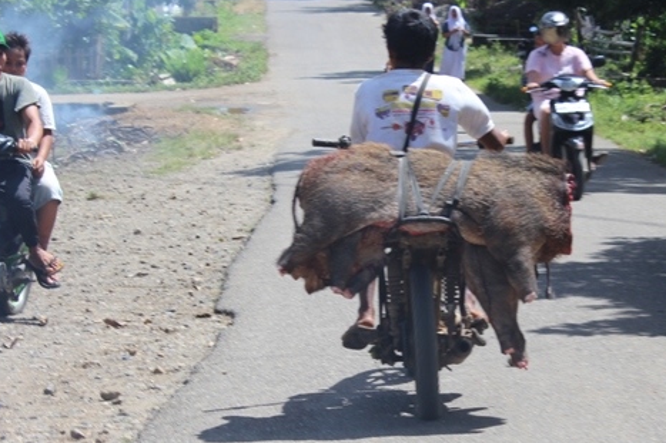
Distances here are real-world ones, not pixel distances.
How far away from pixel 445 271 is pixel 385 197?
470 millimetres

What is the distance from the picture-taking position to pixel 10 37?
32.4 feet

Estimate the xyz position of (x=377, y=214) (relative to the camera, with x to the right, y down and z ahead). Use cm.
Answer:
(19, -3, 611)

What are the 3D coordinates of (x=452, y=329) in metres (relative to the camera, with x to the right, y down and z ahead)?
(0.53, 0.48, 6.38)

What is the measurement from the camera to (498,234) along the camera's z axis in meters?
6.09

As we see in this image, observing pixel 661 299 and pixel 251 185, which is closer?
pixel 661 299

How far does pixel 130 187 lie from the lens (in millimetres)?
15975

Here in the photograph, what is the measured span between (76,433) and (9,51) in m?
3.83

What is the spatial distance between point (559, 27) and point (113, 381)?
717 cm

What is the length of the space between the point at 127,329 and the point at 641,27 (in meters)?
23.5

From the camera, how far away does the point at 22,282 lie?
9.09m

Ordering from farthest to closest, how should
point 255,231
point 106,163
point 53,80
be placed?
point 53,80 → point 106,163 → point 255,231

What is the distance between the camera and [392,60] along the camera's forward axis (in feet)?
22.5

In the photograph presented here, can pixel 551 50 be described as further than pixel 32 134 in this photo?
Yes

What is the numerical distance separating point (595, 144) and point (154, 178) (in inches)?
243

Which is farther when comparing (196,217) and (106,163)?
(106,163)

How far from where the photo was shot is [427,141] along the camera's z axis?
6.72 metres

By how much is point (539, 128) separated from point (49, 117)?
5.81 m

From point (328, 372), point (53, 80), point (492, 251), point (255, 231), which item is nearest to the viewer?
point (492, 251)

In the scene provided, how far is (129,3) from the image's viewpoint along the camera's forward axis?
32.7 meters

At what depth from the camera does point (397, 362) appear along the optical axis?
23.1 ft

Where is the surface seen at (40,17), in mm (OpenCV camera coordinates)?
(-5841, -4079, 29464)

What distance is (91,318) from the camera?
920cm
